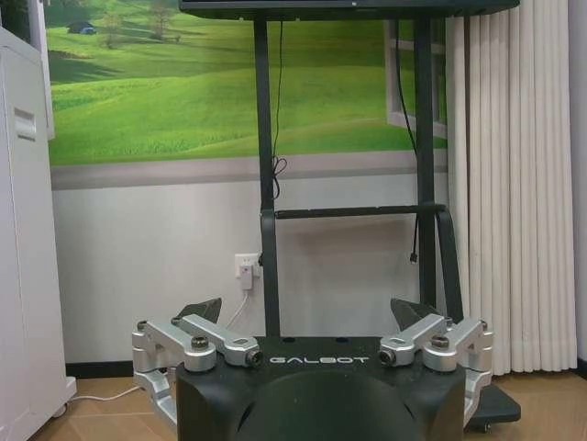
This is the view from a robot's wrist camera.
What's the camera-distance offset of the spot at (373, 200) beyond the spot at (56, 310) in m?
Something like 0.24 meters.

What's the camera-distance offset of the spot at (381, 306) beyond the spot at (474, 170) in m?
Something like 0.17 meters.

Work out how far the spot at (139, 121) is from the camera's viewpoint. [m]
Roughly 1.26 meters.

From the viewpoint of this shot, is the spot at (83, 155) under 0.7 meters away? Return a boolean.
False

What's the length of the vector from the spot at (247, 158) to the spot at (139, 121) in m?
Best guess: 0.40 meters.

